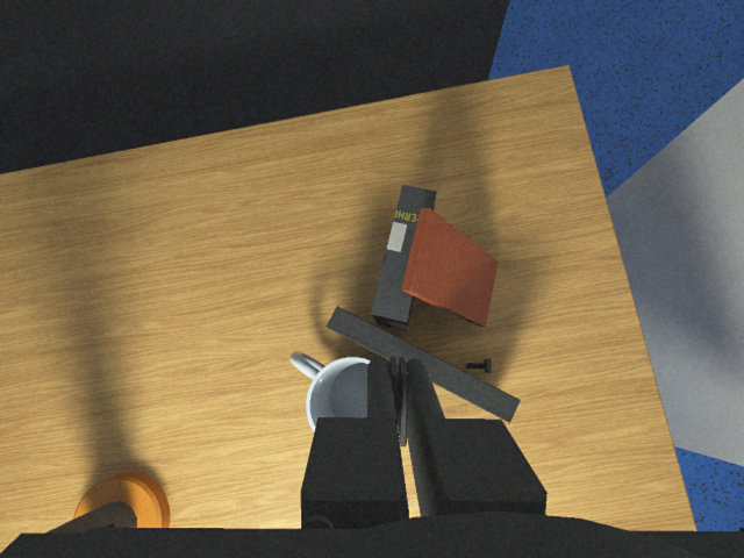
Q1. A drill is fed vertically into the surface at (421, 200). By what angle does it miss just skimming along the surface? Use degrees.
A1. 90

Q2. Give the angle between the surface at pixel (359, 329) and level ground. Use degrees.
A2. 0

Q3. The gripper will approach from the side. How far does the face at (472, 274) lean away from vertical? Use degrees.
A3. 33

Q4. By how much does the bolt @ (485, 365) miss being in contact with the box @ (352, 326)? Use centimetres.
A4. 0.8

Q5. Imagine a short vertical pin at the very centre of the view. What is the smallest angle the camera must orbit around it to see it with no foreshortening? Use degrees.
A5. 78

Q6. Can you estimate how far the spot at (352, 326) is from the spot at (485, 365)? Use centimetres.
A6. 15.8

